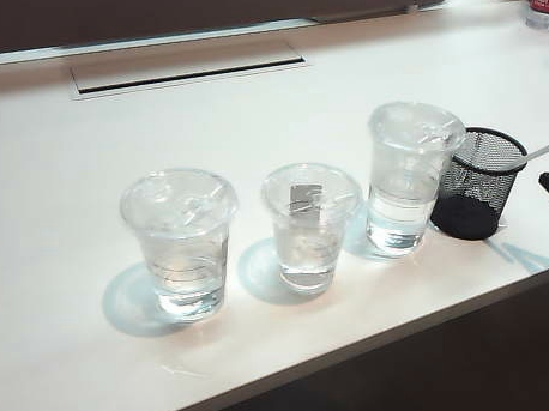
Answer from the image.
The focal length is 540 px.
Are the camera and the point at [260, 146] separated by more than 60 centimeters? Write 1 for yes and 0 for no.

1

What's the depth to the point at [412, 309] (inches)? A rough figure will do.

roughly 21 inches

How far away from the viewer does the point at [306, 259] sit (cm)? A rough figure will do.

roughly 50 centimeters

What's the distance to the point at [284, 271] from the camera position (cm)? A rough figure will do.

roughly 54 centimeters

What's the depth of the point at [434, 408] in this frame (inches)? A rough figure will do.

roughly 49 inches

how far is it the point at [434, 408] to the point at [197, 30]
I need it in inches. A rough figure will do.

roughly 38 inches

